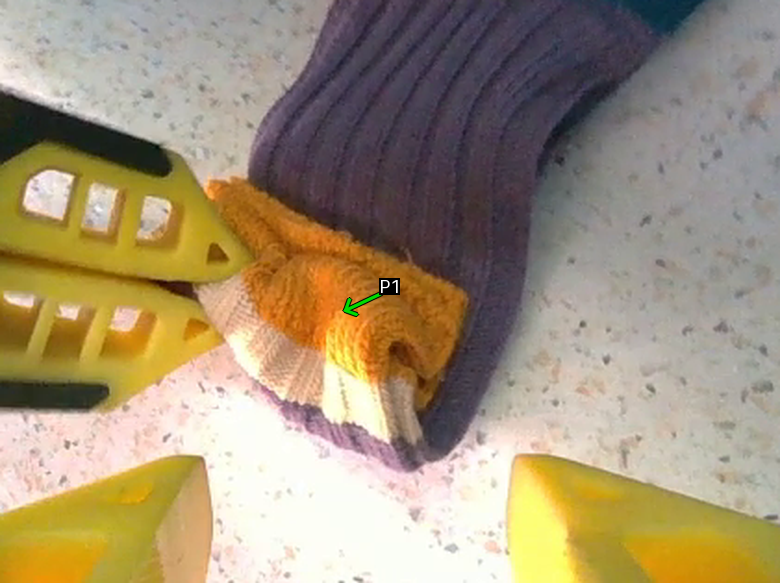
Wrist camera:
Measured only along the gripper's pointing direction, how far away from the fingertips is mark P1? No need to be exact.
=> Looks like 5 centimetres.
